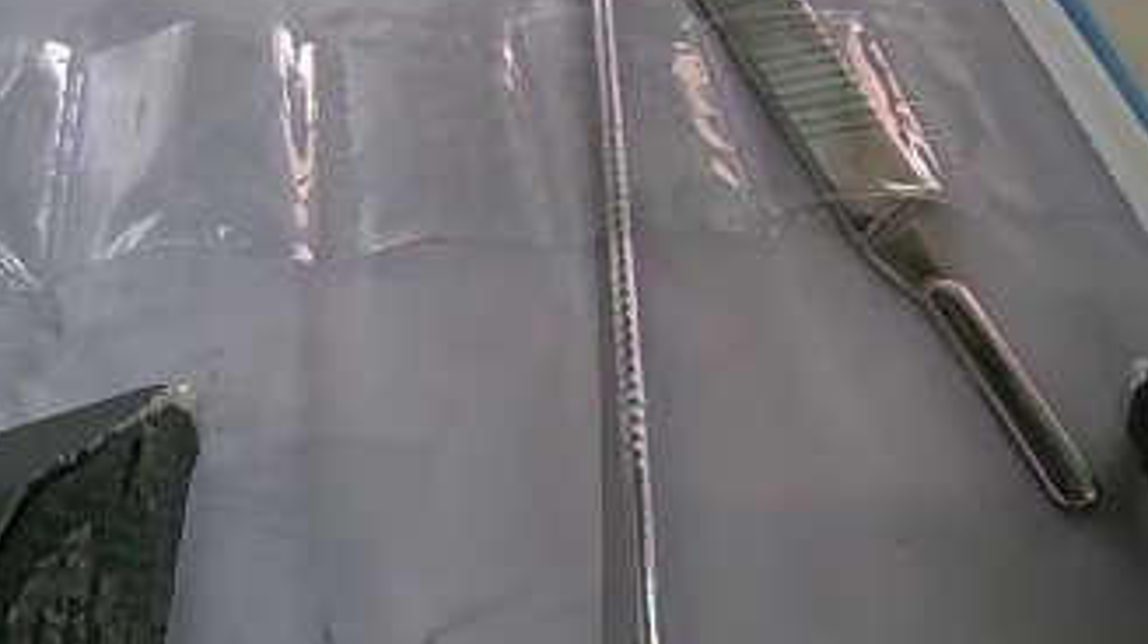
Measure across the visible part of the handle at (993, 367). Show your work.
True span ≈ 2.1 cm
Edge pixels: (936, 281), (1087, 508)
Apparent span = sqrt((1087 - 936)^2 + (508 - 281)^2) = 273 px
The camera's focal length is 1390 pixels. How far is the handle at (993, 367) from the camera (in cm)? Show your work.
Depth = focal length * true span / apparent span = 1390 * 2.1 / 273 = 10.7 cm
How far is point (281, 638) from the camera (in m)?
0.093
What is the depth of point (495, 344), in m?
0.110
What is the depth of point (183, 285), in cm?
11.4
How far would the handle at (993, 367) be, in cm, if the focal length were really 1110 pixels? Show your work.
Depth = focal length * true span / apparent span = 1110 * 2.1 / 273 = 8.5 cm
